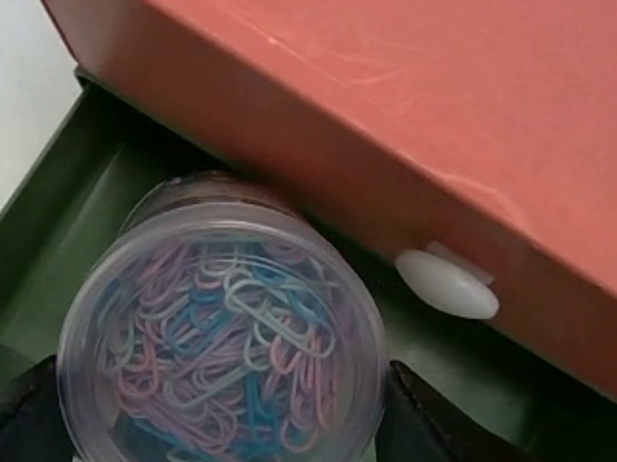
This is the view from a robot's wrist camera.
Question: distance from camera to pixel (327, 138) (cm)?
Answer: Roughly 12.2 cm.

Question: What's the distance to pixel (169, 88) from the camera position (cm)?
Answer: Roughly 14.7 cm.

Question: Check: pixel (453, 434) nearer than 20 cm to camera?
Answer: Yes.

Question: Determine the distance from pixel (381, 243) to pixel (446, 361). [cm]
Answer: Roughly 10.5 cm.

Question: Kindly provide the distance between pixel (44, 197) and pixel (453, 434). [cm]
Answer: Roughly 14.8 cm.

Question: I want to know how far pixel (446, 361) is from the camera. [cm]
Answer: Roughly 25.9 cm.

